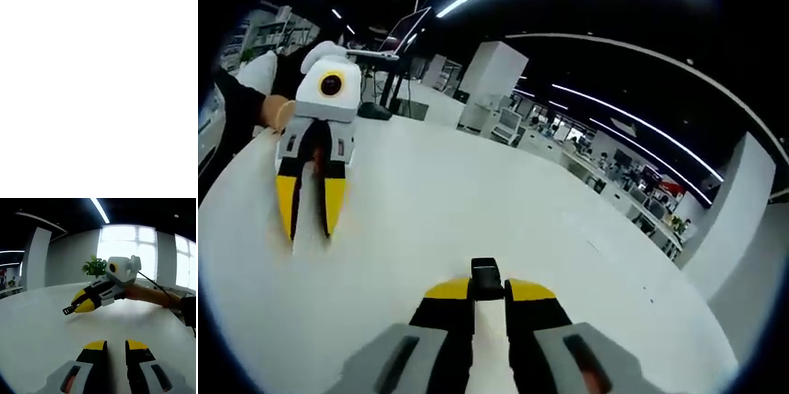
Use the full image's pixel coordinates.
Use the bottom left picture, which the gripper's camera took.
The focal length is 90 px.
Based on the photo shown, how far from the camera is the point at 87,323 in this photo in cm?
19.5

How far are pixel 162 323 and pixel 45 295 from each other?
1.994ft

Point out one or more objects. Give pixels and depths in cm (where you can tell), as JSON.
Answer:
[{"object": "white worktop", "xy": [27, 341]}, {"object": "green plant", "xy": [94, 266], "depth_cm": 104.8}]

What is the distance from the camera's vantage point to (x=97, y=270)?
3.380 ft

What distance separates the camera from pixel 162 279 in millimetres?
1955

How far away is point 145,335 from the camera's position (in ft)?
0.45

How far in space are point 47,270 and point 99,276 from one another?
3.37 metres

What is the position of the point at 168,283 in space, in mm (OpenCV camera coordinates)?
(2007, -385, 1884)

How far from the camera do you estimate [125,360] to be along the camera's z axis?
0.09 m

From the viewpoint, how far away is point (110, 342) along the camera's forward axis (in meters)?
0.13

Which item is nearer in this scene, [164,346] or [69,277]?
[164,346]

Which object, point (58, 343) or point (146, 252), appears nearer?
point (58, 343)

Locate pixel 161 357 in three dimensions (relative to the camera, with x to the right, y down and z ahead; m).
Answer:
(0.089, 0.091, 0.077)

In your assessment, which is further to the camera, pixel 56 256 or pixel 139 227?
pixel 56 256

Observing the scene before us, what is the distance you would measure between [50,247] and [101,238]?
8.042ft

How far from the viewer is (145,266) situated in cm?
218.5

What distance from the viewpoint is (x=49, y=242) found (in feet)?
10.20

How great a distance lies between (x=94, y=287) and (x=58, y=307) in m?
0.17
